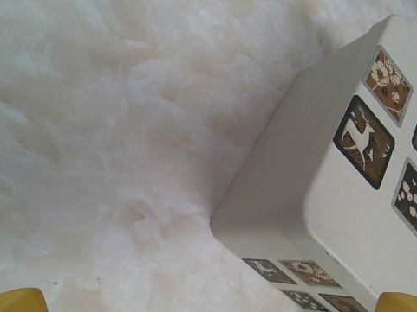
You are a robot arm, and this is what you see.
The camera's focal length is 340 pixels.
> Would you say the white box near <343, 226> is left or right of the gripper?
right
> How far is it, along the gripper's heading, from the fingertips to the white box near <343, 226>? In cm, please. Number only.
6.6
